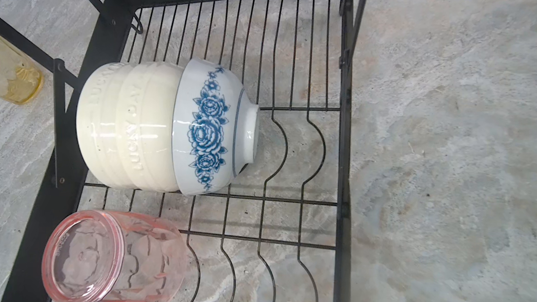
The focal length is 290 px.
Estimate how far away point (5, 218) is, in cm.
37.0
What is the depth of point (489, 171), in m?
0.254
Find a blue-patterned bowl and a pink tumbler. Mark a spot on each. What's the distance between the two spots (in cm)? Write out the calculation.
Blue-patterned bowl: pixel (215, 134), depth ≈ 21.3 cm
Pink tumbler: pixel (116, 256), depth ≈ 19.5 cm
Offset across the image ≈ 10.3 cm
Depth offset = 21.3 − 19.5 = 1.8 cm
Straight-line distance = √(offset across the image² + depth offset²) = √(10.3² + 1.8²) = 10.5 cm
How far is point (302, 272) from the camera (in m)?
0.265
